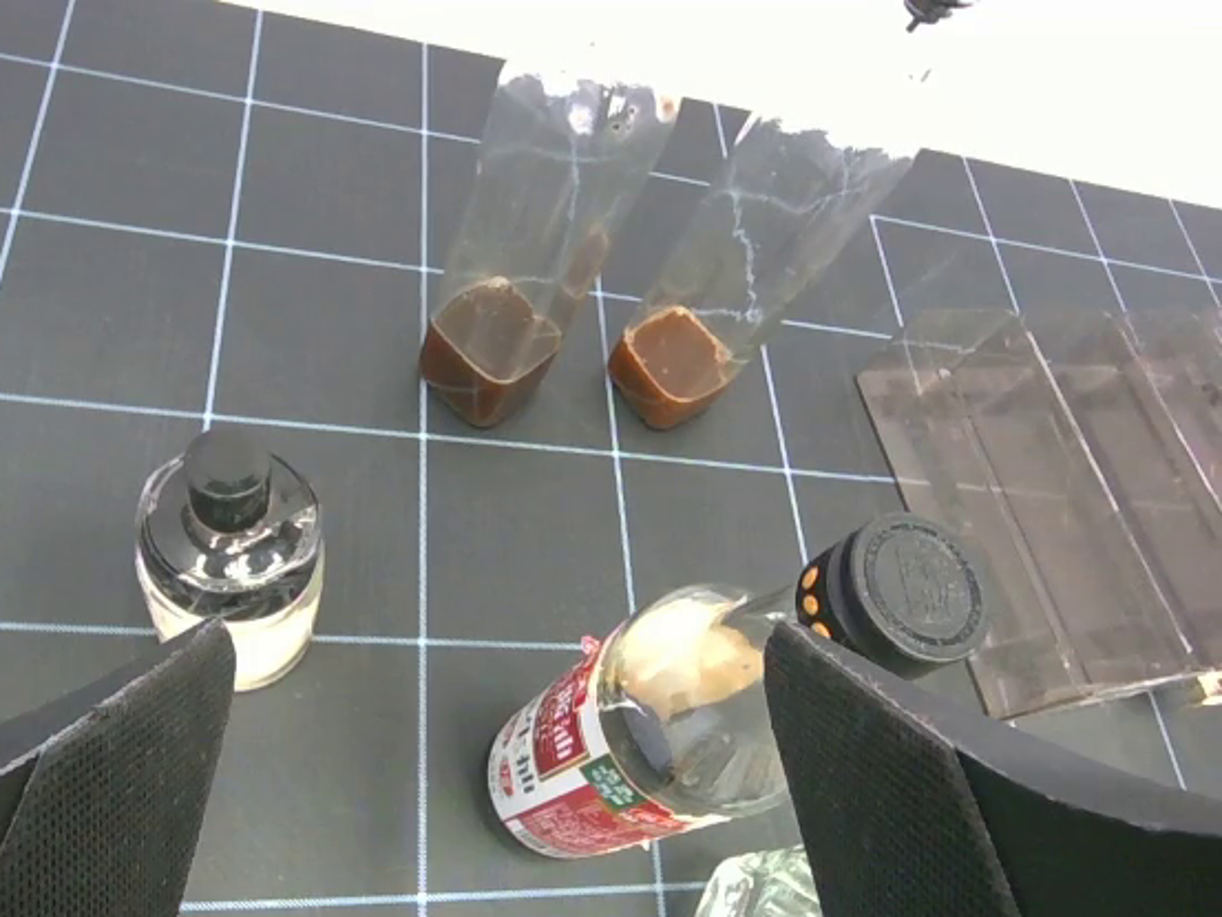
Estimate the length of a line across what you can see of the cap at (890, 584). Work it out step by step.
Physical size ≈ 3.3 cm
Endpoints: (828, 552), (984, 634)
Size in pixels = √((984 − 828)² + (634 − 552)²) = 176 px
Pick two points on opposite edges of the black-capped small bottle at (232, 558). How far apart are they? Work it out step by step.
Physical size ≈ 5.7 cm
Endpoints: (138, 553), (321, 563)
Size in pixels = √((321 − 138)² + (563 − 553)²) = 183 px
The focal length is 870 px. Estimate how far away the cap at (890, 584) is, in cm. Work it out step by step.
Distance from the camera = focal length × physical size / size in pixels = 870 × 3.3 / 176 = 16.3 cm
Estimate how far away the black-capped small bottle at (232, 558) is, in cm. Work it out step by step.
Distance from the camera = focal length × physical size / size in pixels = 870 × 5.7 / 183 = 27.1 cm
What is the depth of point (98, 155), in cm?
45.8
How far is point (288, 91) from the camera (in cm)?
51.3
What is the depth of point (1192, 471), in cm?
57.2
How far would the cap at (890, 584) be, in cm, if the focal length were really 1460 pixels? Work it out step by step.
Distance from the camera = focal length × physical size / size in pixels = 1460 × 3.3 / 176 = 27.4 cm
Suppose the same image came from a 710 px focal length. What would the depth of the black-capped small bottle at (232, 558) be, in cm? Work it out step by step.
Distance from the camera = focal length × physical size / size in pixels = 710 × 5.7 / 183 = 22.1 cm
